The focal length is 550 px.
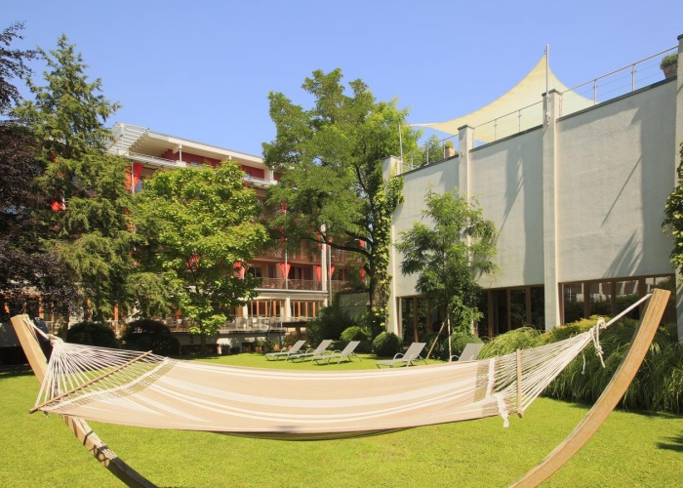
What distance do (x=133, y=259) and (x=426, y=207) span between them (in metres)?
11.6

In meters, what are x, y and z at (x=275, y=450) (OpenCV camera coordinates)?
(-0.79, 2.47, 6.61)

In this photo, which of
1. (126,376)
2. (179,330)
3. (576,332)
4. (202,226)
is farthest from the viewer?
(179,330)

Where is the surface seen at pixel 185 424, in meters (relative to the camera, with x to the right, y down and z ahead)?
(-0.99, 1.14, 3.52)

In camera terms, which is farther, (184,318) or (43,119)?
(184,318)

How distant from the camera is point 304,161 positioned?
74.5 ft

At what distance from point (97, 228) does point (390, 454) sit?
16.1 meters

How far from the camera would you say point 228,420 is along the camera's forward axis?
3826mm

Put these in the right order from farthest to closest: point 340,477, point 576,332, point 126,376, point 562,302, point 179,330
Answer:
point 179,330 → point 562,302 → point 576,332 → point 340,477 → point 126,376

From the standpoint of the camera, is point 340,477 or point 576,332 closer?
point 340,477

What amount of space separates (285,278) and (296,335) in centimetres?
940

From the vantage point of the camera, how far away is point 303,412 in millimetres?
4043

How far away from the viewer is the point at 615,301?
13078 millimetres

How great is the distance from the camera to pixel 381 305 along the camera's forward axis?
20.8m

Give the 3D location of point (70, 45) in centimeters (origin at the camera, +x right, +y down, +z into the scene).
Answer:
(-935, -686, 1911)

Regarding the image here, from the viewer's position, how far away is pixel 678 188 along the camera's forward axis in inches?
429

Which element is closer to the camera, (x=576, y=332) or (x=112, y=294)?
(x=576, y=332)

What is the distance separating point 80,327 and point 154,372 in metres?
20.0

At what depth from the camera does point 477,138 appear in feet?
58.8

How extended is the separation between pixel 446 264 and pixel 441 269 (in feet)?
1.13

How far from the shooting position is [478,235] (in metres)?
16.2

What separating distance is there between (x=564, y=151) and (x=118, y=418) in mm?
13222

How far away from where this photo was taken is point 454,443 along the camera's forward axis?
22.4ft
